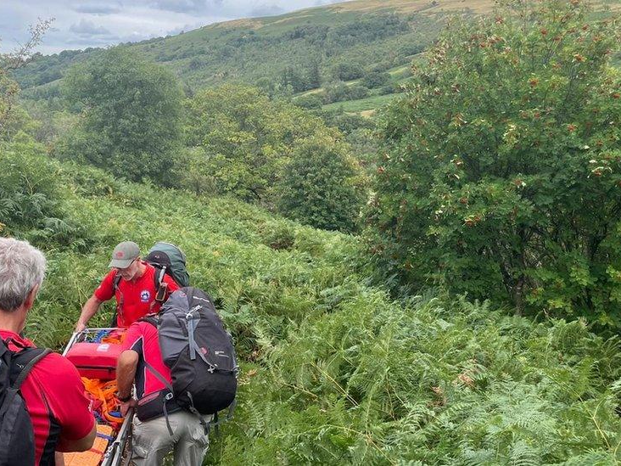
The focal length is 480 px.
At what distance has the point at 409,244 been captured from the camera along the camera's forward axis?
9.36 metres

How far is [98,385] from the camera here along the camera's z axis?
14.7 feet

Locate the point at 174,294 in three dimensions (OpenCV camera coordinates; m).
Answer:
(-1.22, 0.55, 4.19)

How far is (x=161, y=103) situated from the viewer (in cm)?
2844

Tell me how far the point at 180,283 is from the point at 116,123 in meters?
25.0

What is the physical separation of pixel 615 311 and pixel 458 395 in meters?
4.71

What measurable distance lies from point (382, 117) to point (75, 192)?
1258 centimetres

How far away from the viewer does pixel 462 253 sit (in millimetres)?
8663

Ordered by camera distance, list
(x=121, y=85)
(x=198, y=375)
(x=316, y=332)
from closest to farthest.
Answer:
(x=198, y=375), (x=316, y=332), (x=121, y=85)

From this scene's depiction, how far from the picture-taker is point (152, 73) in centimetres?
2814

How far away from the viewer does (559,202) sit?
27.0 ft

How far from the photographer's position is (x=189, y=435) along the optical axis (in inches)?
150

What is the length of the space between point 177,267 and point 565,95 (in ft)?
23.3

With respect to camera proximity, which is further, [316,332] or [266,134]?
[266,134]

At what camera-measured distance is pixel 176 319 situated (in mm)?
3898

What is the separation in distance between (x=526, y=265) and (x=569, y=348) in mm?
2816

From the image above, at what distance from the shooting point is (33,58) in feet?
53.9

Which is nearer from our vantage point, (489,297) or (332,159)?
(489,297)

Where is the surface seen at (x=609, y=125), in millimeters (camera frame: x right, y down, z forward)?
(4817, -1745, 8141)

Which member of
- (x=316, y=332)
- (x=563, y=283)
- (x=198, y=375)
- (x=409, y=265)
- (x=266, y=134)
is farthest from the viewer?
(x=266, y=134)

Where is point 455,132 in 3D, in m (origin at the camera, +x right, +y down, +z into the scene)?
(2.51, -1.74, 8.53)

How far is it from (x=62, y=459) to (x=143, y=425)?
1.09 metres

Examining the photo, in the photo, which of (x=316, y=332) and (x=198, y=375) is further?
(x=316, y=332)
